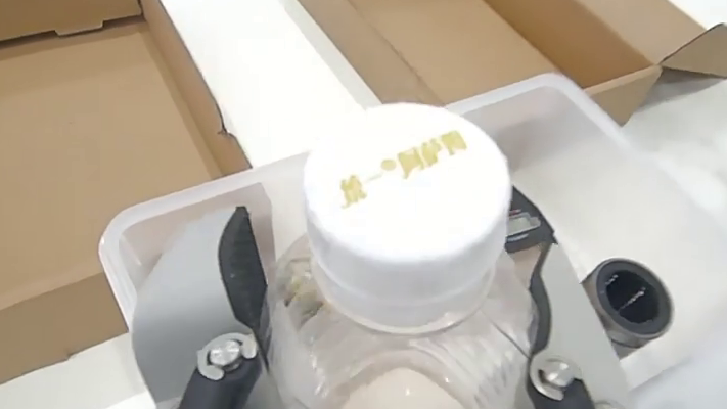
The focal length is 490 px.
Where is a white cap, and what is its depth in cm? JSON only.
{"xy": [409, 196], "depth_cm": 8.1}
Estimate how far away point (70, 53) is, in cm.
40.1
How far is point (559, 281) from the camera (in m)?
0.12
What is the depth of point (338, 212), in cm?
7.9
